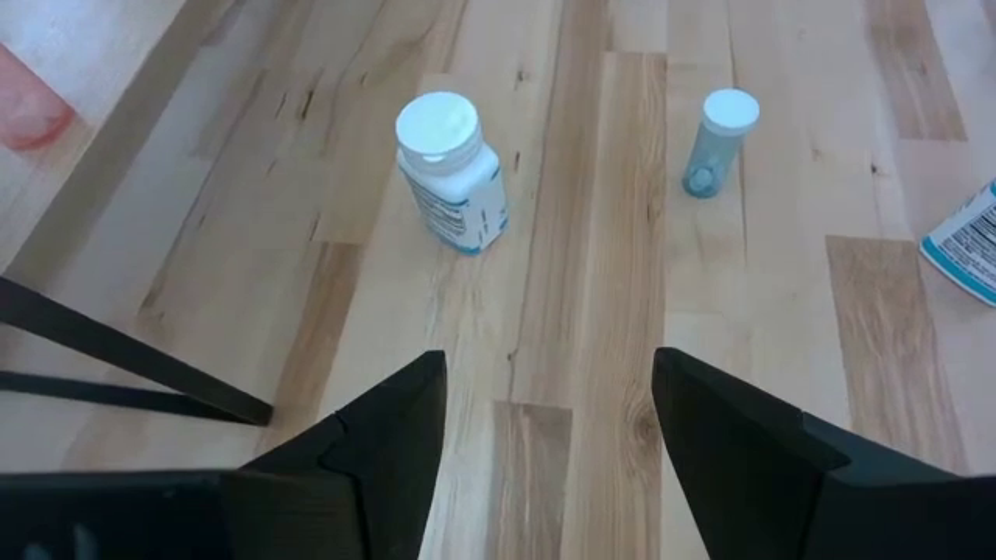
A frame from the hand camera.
1. Suppose the white bottle at x=452, y=168 and the blue bottle at x=716, y=140 swapped positions. From the camera's view, which side of the blue bottle at x=716, y=140 would the white bottle at x=452, y=168 sit on, right or left?
right
2. If the white bottle at x=452, y=168's image x-coordinate (increasing rightward) were mistakenly reported using the blue bottle at x=716, y=140's, would the value be too small or too large?
too large
